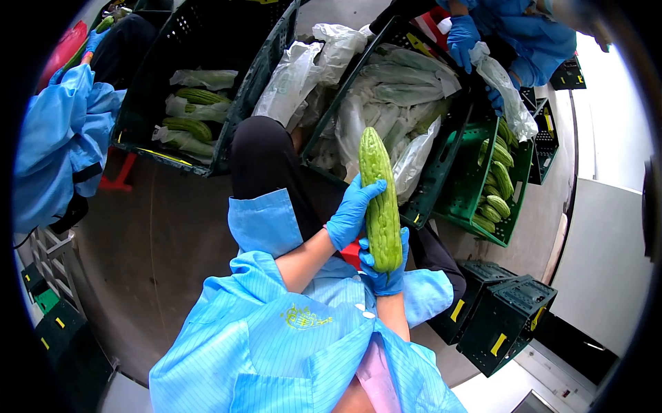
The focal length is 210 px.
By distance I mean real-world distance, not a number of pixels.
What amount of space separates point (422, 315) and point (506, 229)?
0.705 metres

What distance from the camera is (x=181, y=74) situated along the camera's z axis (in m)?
0.489

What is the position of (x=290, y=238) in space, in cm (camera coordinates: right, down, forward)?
(-7.5, 4.7, 33.9)

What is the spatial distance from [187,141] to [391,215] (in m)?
0.712

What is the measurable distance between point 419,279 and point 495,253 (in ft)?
3.551

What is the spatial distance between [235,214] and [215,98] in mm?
548

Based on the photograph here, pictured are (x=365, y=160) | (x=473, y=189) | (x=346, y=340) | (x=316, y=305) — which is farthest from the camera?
(x=473, y=189)

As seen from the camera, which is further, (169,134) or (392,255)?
(169,134)

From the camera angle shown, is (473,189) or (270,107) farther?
(473,189)

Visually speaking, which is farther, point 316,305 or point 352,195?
point 352,195

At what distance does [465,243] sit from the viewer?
3.498 feet

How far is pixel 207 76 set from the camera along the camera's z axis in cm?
55.7

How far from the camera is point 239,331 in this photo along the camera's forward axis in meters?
0.164

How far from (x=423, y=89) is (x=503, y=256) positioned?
1.358 meters

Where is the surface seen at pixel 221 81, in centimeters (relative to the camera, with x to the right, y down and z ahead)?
(-42.4, -47.2, 59.8)

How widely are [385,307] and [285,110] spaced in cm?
61.0

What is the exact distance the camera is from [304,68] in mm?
572

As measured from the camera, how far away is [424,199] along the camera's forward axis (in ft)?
2.047

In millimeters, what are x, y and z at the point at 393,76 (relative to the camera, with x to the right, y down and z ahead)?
(206, -477, 641)

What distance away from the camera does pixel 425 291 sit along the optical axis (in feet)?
1.660

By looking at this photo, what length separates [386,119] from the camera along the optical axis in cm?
66.1

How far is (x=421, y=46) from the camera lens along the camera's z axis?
0.542 meters

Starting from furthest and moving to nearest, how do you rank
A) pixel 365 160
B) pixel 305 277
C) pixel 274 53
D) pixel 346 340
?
pixel 274 53, pixel 365 160, pixel 305 277, pixel 346 340
